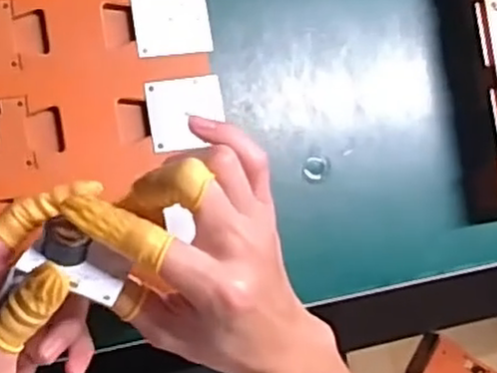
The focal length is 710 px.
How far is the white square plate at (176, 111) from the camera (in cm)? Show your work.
Edge pixels: (148, 119), (224, 108)
Real span ≈ 4.9 cm
Span in pixels = √((224 − 148)² + (119 − 108)²) = 77 px
Distance from the camera = focal length × real span / span in pixels = 710 × 4.9 / 77 = 45.2 cm
